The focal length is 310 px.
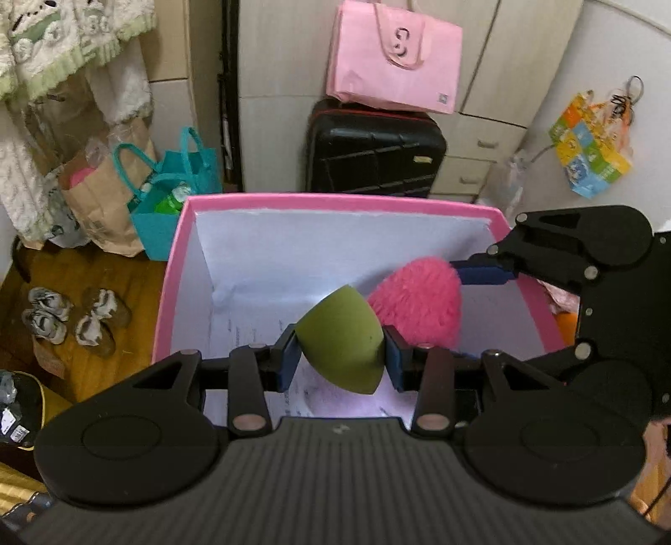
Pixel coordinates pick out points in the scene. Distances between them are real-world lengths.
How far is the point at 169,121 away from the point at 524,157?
131.4 cm

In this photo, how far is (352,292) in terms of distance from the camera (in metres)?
0.137

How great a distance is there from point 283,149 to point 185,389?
946 mm

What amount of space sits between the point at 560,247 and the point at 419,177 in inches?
27.79

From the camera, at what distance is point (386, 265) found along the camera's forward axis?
0.227 metres

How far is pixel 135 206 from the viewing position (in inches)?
28.94

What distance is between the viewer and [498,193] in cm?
112.5

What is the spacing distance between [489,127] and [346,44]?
64.5 centimetres

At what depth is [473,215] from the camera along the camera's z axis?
0.197 metres

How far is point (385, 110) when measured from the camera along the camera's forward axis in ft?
2.458

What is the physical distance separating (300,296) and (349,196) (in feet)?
0.331

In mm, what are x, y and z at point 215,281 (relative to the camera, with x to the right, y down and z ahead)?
(-92, 17, 221)

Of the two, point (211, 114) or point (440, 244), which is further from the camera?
point (211, 114)

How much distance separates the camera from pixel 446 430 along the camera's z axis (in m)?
0.057

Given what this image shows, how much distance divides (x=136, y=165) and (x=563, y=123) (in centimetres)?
128.1

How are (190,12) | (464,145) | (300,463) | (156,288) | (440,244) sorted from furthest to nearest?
(464,145), (156,288), (190,12), (440,244), (300,463)

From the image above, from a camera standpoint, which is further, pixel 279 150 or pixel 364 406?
pixel 279 150

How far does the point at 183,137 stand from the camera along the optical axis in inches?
24.96

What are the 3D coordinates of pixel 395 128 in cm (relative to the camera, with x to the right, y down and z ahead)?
(13.9, -32.3, 71.8)

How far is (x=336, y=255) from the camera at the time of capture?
0.699 ft

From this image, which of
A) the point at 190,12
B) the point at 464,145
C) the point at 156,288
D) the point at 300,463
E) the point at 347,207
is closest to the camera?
the point at 300,463

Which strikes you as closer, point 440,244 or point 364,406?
point 364,406

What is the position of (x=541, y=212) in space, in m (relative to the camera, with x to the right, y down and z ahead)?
(0.115, -0.026, 0.149)
